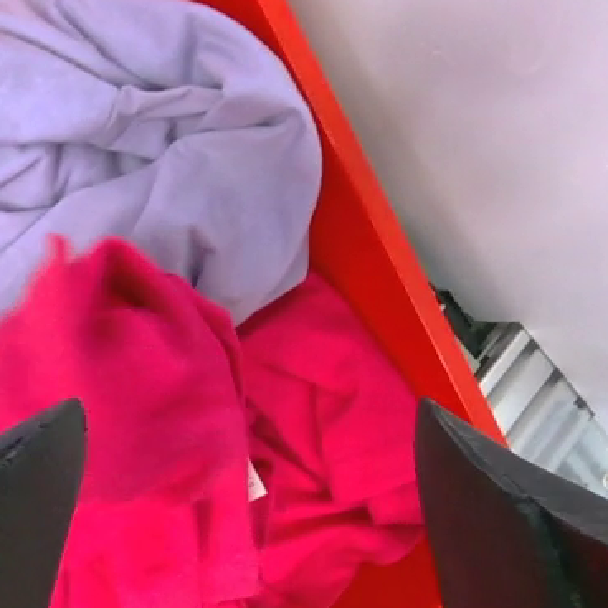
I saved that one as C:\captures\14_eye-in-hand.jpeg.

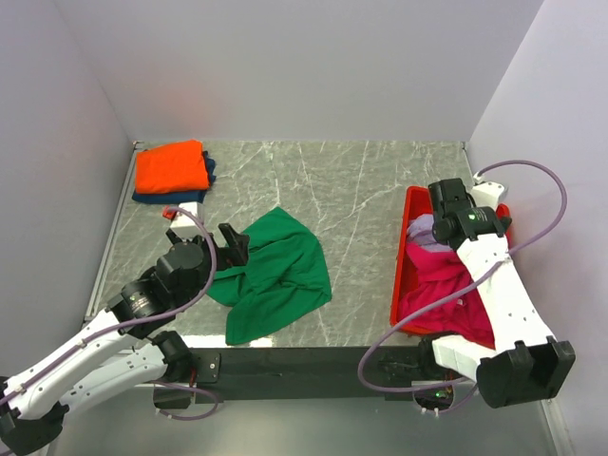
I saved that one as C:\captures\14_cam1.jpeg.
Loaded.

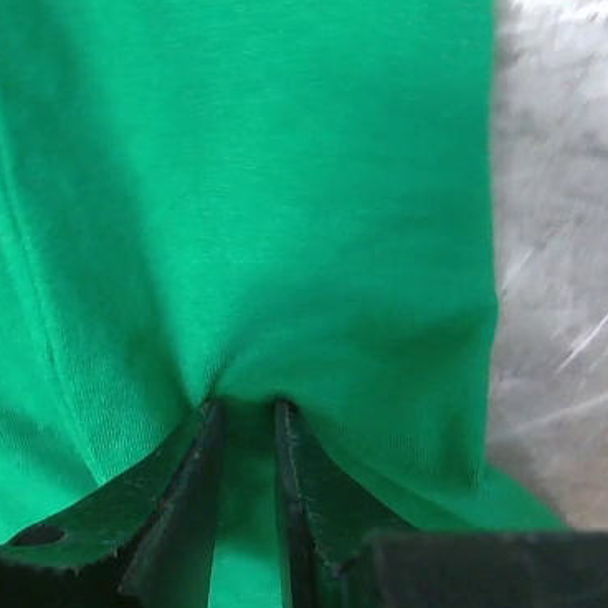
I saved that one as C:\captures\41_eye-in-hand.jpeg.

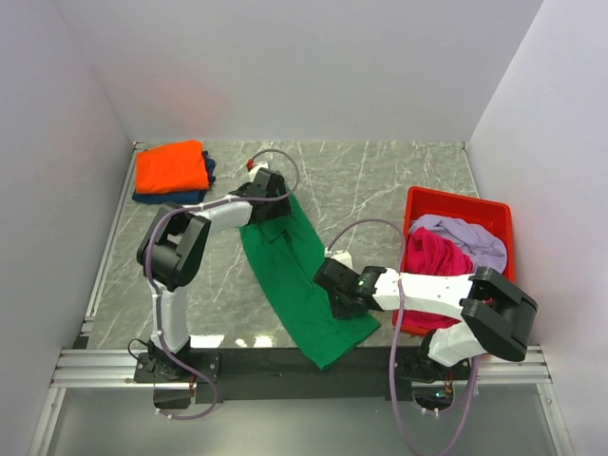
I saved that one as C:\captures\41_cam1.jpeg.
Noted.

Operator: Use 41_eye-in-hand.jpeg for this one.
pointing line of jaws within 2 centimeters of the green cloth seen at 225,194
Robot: no
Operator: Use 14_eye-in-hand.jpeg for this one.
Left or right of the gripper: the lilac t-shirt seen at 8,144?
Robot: left
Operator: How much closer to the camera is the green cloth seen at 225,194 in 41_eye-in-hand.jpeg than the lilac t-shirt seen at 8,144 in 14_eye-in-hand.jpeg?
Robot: 14 centimeters
